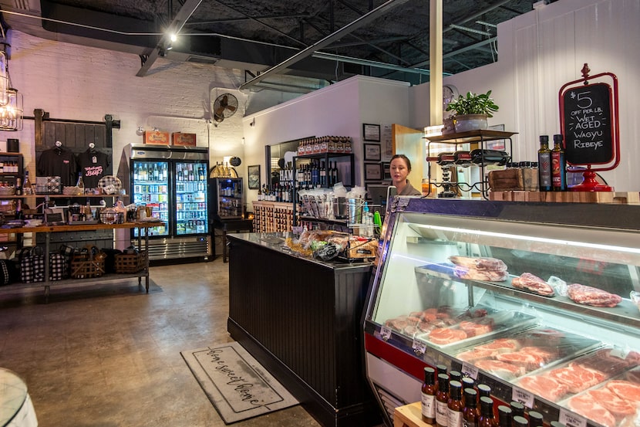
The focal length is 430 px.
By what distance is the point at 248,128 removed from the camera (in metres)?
10.7

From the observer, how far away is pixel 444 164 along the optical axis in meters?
2.66

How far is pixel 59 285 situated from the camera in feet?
20.9

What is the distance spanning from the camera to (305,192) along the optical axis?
4.58m

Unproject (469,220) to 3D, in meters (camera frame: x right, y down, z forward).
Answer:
(0.74, 0.03, 2.14)

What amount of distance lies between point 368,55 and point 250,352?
26.1 feet

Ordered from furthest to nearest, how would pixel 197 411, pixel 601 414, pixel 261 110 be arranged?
1. pixel 261 110
2. pixel 197 411
3. pixel 601 414

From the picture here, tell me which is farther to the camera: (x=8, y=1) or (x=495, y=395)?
(x=8, y=1)

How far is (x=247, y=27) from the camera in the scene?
332 inches

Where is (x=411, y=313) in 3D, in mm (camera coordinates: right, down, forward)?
(530, 582, 2510)

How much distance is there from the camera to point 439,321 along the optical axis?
235 centimetres

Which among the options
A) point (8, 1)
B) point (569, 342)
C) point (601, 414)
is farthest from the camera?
point (8, 1)

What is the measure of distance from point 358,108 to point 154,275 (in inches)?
189

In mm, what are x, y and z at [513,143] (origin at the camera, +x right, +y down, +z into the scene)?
(2477, -896, 5523)

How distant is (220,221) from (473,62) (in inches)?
274

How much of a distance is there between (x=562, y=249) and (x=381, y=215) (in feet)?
6.61

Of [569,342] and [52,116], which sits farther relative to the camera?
[52,116]

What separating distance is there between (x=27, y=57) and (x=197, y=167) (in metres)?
3.74

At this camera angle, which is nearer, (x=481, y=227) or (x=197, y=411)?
(x=481, y=227)

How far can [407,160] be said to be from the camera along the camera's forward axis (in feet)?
15.9

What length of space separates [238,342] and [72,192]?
187 inches

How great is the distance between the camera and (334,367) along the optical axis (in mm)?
2779

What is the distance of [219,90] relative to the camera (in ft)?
34.2
